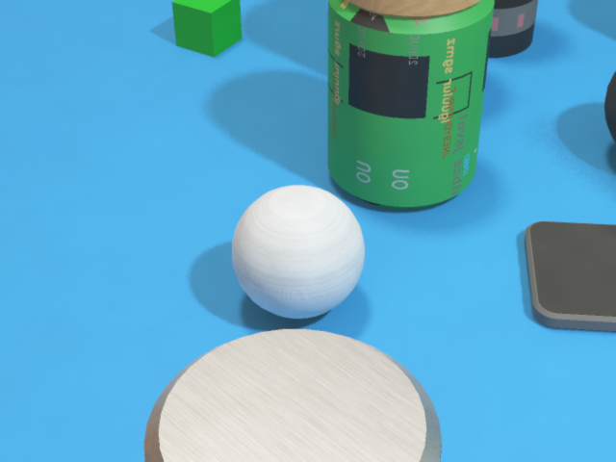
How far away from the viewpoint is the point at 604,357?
1.385ft

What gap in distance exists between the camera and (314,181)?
52.5 cm

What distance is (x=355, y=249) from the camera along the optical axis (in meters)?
0.42

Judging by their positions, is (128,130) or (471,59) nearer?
(471,59)

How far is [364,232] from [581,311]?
0.366 feet

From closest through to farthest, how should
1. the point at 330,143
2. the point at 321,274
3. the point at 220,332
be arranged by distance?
the point at 321,274 < the point at 220,332 < the point at 330,143

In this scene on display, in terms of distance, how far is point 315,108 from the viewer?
1.911 feet

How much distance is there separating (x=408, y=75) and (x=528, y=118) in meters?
0.14

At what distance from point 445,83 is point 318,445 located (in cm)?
25.0

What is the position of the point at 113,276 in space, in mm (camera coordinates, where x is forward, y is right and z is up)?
(466, -89, -21)

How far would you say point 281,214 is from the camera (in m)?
0.41

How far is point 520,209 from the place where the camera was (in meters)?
0.50

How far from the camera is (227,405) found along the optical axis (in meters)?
0.26

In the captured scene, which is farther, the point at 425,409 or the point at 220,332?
the point at 220,332

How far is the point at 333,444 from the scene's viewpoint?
0.25 m

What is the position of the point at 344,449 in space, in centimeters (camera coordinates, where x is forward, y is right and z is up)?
(24.5, 0.9, -5.2)

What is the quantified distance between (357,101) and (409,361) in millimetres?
126
